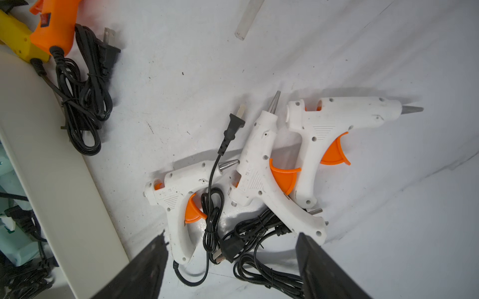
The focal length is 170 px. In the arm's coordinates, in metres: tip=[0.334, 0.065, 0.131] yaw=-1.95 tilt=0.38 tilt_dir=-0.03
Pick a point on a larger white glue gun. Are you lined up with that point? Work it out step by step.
Larger white glue gun: at (257, 185)
Where the gripper would land: (246, 188)
Error right in the image ≈ 0.012 m
Error up in the image ≈ 0.005 m
Image right, in the arm's axes = (cos(yaw), sin(yaw)) = (cos(-1.95), sin(-1.95)) = (-0.370, -0.929)
Image up, in the arm's axes = (-sin(yaw), cos(yaw)) = (0.929, -0.370)
Move = error right * image right + error up * image up = 0.012 * (-0.370, -0.929) + 0.005 * (0.929, -0.370) = (0.000, -0.013) m
New position = tip + move = (0.334, 0.065) + (0.000, -0.013) = (0.334, 0.052) m
Distance to move = sqrt(0.000^2 + (-0.013)^2) = 0.013 m
Lined up (within 0.02 m)? 0.013 < 0.02, so yes
